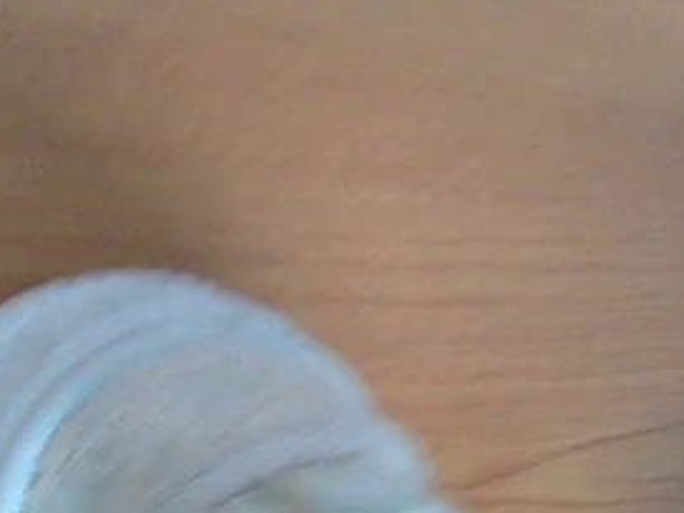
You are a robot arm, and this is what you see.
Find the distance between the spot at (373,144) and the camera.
Approximately 8.5 inches.
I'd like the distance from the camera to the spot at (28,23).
Depth: 6.8 inches.
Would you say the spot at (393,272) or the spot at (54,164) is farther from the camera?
The spot at (393,272), I'd say.
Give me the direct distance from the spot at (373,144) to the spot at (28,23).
Approximately 3.0 inches.
